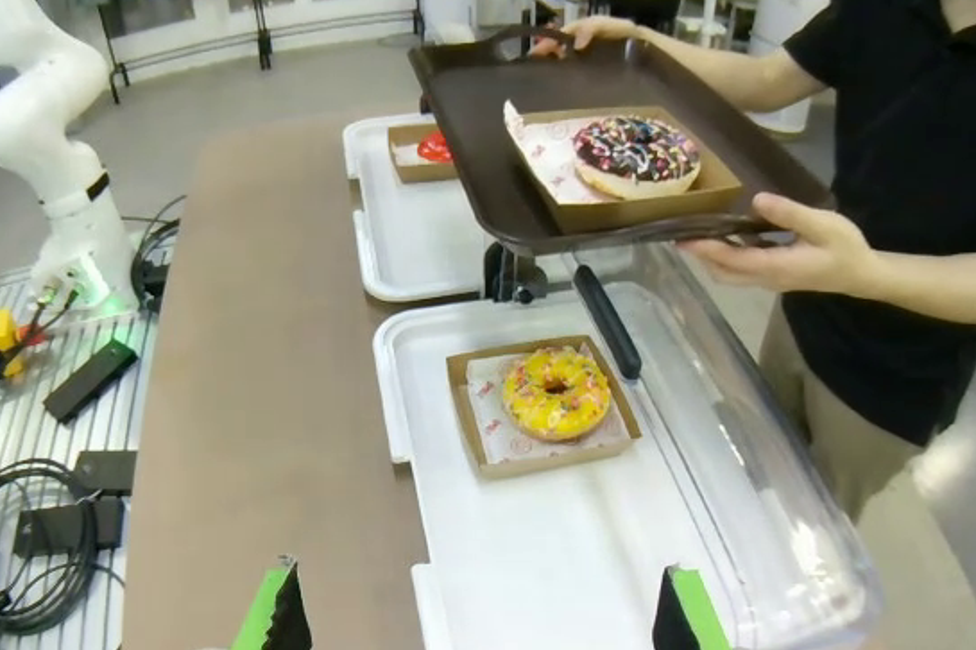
Operator: Does the box @ (455, 364) fit in 90 millimetres of space side to side? (yes/no)
Robot: no
Operator: How wide must the gripper open to fit around the donut @ (556, 391)?
Robot: 93 millimetres
Operator: How far into the scene is the donut @ (556, 391), counting from the camera?
Robot: 570 millimetres
